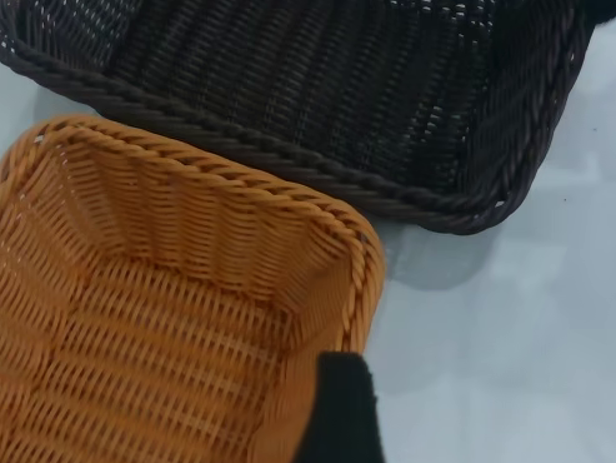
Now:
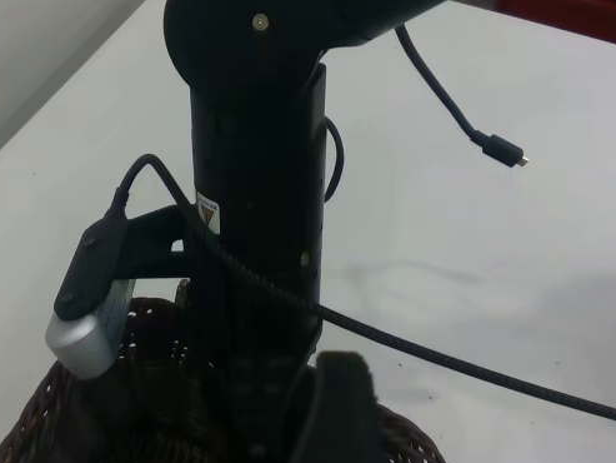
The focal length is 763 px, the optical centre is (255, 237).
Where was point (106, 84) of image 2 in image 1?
out of view
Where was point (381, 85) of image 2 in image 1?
out of view
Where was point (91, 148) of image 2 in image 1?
out of view
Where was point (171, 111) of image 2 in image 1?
out of view
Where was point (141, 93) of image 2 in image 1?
out of view
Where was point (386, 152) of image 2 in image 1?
out of view
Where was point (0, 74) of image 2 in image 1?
out of view
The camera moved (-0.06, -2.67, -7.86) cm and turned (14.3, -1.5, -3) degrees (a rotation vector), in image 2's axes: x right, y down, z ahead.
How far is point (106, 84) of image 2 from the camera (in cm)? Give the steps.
Match in image 1: out of view, so can't triangulate
Depth by eye ≈ 75.6 cm
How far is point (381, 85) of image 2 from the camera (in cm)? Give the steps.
Match in image 1: out of view, so can't triangulate
Depth by eye ≈ 73.5 cm
